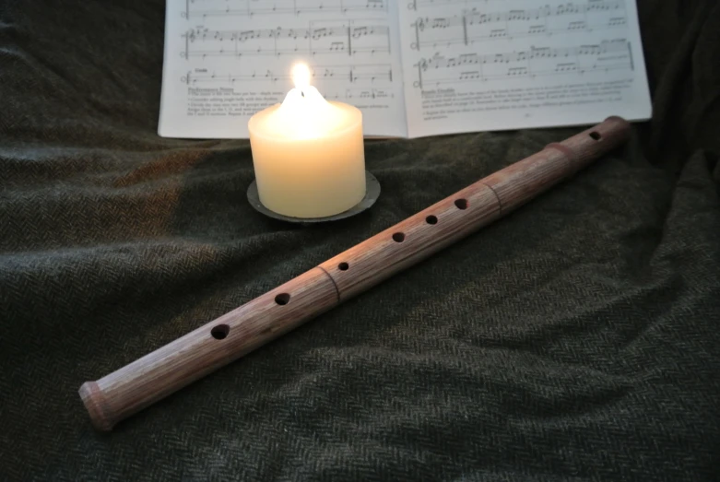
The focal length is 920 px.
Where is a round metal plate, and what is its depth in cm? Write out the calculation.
Pixel: (309, 220)
Endpoints: (250, 205), (379, 196)
Apparent size = sqrt((379 - 250)^2 + (205 - 196)^2) = 129 px
Real size ≈ 8.6 cm
Depth = focal length * real size / apparent size = 920 * 8.6 / 129 = 61.3 cm
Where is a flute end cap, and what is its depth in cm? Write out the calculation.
Pixel: (96, 405)
Endpoints: (86, 382), (106, 430)
Apparent size = sqrt((106 - 86)^2 + (430 - 382)^2) = 52 px
Real size ≈ 2.7 cm
Depth = focal length * real size / apparent size = 920 * 2.7 / 52 = 47.8 cm
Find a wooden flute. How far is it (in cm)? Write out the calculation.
Pixel: (341, 278)
Endpoints: (90, 411), (629, 127)
Apparent size = sqrt((629 - 90)^2 + (411 - 127)^2) = 609 px
Real size ≈ 35.0 cm
Depth = focal length * real size / apparent size = 920 * 35.0 / 609 = 52.9 cm
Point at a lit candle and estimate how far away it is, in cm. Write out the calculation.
Pixel: (309, 152)
Endpoints: (294, 67), (318, 217)
Apparent size = sqrt((318 - 294)^2 + (217 - 67)^2) = 152 px
Real size ≈ 9.4 cm
Depth = focal length * real size / apparent size = 920 * 9.4 / 152 = 56.9 cm
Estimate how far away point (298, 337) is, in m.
0.514
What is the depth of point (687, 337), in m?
0.489
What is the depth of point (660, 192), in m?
0.607
